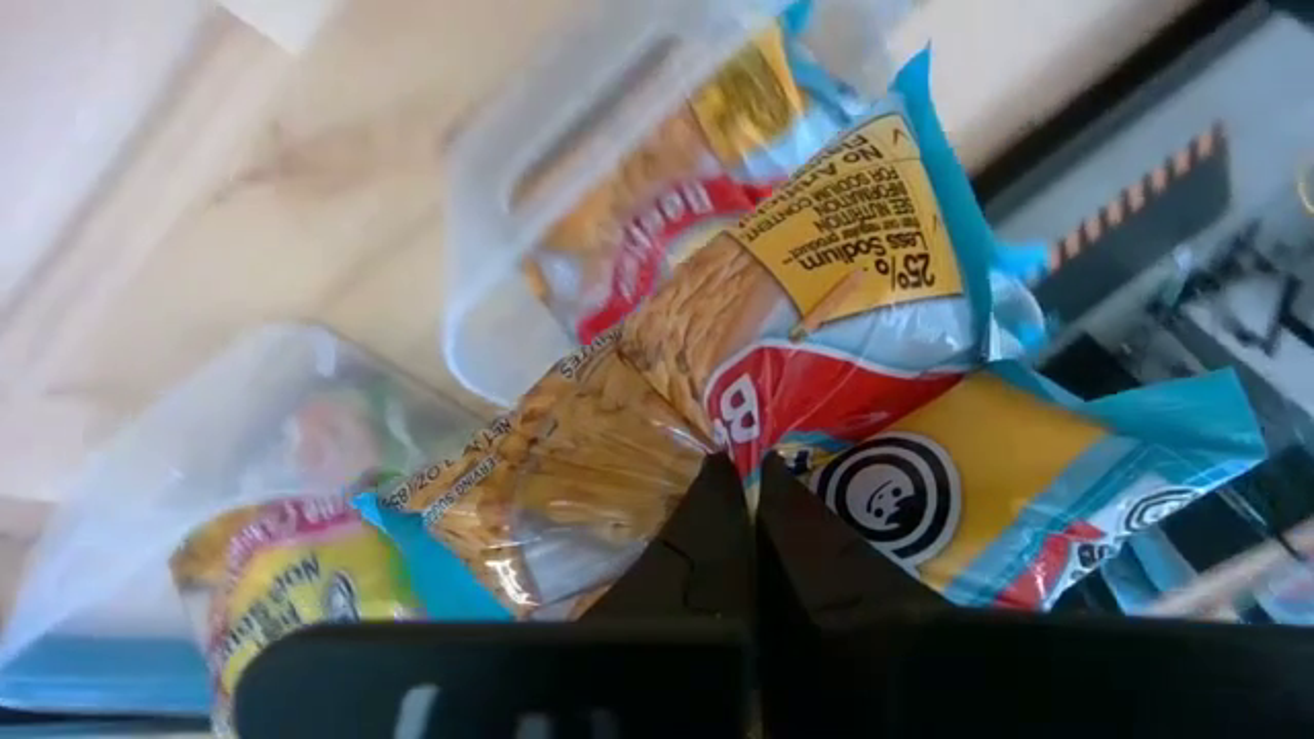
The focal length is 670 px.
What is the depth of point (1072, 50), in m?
0.27
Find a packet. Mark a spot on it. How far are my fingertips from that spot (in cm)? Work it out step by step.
Where the fingertips would meet: pixel (733, 486), depth ≈ 10.9 cm
Packet: pixel (1007, 483), depth ≈ 11.1 cm
Ahead = object depth - fingertip depth = 11.1 - 10.9 = 0.2 cm
Right of the fingertips ≈ 4.6 cm
Down from the fingertips ≈ 0.0 cm
Total distance = √(ahead² + right² + down²) = √(0.2² + 4.6² + 0.0²) = 4.6 cm
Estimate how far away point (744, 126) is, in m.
0.19
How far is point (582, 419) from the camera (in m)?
0.13
